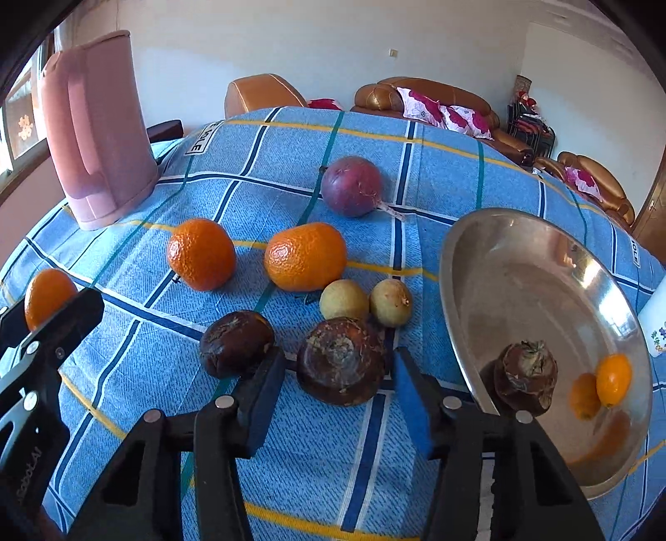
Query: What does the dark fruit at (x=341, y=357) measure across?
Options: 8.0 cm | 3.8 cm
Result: 3.8 cm
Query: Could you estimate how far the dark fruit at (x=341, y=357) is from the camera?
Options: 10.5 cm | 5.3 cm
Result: 10.5 cm
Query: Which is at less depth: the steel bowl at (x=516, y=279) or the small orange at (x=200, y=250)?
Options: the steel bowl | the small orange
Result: the small orange
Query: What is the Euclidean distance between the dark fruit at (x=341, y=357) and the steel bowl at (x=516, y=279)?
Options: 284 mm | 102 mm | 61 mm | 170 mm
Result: 170 mm
